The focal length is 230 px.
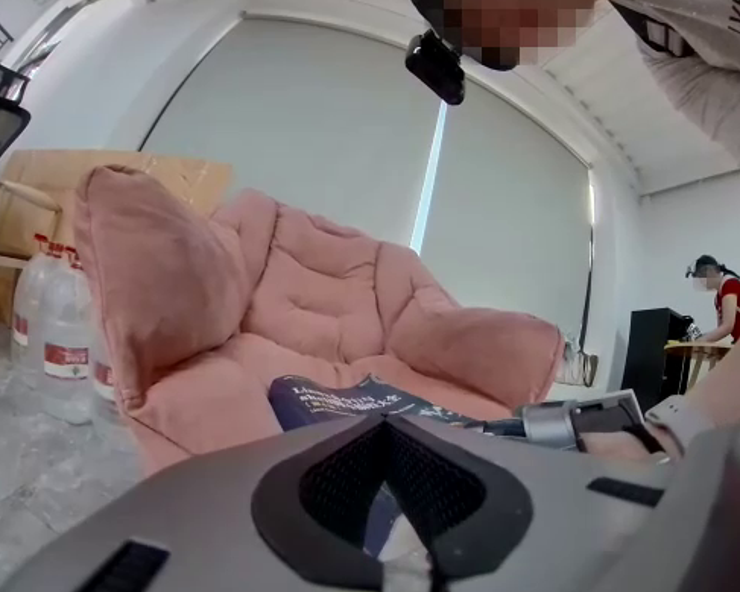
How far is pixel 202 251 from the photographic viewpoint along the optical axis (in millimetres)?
173

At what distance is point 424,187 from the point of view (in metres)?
1.16

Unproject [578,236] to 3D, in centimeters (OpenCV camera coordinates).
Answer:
(173.3, -52.3, 147.7)

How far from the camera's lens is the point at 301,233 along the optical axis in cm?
64.4

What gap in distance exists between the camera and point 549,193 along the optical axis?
1.40 metres

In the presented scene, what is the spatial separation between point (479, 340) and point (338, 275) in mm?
446

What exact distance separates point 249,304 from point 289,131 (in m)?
1.06

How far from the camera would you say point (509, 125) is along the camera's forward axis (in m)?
1.33

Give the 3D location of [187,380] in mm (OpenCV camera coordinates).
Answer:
(-136, 61, 140)

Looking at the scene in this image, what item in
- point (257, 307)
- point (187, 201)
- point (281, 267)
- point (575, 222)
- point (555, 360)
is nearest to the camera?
point (555, 360)

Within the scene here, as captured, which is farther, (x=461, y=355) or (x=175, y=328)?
(x=461, y=355)

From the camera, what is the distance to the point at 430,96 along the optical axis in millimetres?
1203

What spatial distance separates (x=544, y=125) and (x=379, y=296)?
2222 millimetres

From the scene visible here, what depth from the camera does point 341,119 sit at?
42.49 inches

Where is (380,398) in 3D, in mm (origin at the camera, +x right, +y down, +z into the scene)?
(13, 137, 288)

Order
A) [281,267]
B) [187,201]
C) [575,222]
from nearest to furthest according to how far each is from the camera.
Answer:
[281,267], [187,201], [575,222]

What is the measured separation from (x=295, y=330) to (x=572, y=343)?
1621 millimetres

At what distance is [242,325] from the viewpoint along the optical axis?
424mm

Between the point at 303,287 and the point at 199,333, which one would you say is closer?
the point at 199,333

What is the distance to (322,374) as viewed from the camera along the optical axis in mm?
406

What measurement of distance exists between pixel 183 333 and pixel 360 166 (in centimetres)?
118.1

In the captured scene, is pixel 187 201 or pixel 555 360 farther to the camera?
pixel 187 201

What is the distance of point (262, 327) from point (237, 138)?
1.12 m
